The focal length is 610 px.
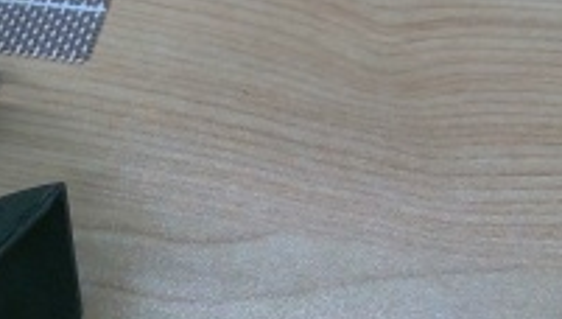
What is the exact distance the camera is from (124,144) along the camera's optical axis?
113 millimetres

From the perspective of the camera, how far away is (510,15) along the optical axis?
0.406 feet

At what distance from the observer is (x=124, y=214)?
10.6cm

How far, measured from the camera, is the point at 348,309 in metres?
0.097

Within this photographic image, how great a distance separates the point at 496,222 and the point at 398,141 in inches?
0.89

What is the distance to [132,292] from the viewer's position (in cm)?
10.0

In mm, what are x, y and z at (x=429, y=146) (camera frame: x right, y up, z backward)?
(27, 2, -110)

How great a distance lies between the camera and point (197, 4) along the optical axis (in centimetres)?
12.7

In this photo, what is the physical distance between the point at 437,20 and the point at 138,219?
0.232 ft

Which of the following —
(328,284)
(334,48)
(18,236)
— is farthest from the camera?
(334,48)

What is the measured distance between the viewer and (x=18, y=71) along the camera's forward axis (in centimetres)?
12.1

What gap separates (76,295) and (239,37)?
0.192ft

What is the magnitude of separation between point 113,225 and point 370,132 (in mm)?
49

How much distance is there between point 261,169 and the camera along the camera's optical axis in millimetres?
109

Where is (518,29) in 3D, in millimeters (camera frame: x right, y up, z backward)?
(49, 27, -122)

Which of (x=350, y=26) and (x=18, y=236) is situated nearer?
(x=18, y=236)

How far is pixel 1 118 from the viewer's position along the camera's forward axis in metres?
0.116

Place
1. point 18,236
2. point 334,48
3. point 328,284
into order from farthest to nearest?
point 334,48
point 328,284
point 18,236

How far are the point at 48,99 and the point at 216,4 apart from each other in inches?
1.51

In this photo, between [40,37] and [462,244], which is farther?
[40,37]

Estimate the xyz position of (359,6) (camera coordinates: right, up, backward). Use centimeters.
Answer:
(1.6, 3.2, -12.6)

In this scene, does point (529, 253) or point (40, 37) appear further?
point (40, 37)

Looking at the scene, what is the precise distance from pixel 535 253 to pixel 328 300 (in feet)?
0.118
